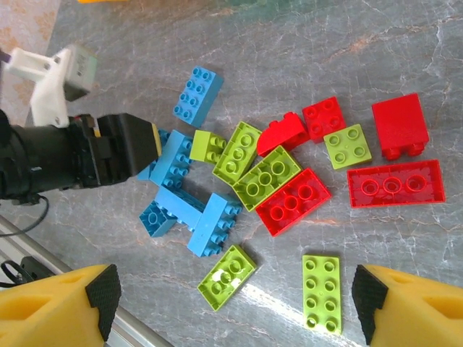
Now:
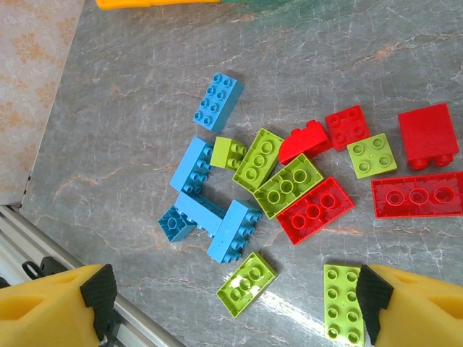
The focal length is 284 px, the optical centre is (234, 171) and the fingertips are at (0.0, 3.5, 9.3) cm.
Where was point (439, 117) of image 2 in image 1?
[411, 107]
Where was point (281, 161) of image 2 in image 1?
[260, 153]
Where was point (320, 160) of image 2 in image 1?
[299, 152]
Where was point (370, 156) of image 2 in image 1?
[345, 147]
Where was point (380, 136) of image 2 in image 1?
[355, 127]
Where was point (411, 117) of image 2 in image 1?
[385, 107]
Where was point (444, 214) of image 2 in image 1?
[416, 202]
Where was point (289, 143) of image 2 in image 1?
[267, 135]
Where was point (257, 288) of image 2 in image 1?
[238, 281]
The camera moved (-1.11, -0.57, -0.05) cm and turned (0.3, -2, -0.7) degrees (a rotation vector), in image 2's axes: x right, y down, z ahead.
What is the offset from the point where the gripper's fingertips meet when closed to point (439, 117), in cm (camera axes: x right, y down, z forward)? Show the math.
Match in image 1: (411, 107)
Lens distortion: small, but the parallax is too slight for a reliable depth
Depth by eye ≈ 20.7 cm
Right of the camera ≈ 15.2 cm
Down from the camera ≈ -4.0 cm
Offset = (right, down, depth) − fingertips = (15.2, -4.0, 20.7) − (0.0, 3.5, 9.3) = (15.2, -7.5, 11.4) cm
Between the fingers? no
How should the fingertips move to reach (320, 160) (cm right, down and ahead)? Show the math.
Match in image 1: (299, 152)
Lens distortion: small, but the parallax is too slight for a reliable depth
Depth by eye ≈ 27.6 cm
Right of the camera = (x − centre x) × depth / focal length = (320 − 234) × 27.6 / 284 = 8.4 cm
Down from the camera = (y − centre y) × depth / focal length = (160 − 171) × 27.6 / 284 = -1.1 cm
Offset = (right, down, depth) − fingertips = (8.4, -1.1, 27.6) − (0.0, 3.5, 9.3) = (8.4, -4.6, 18.3) cm
Between the fingers? no
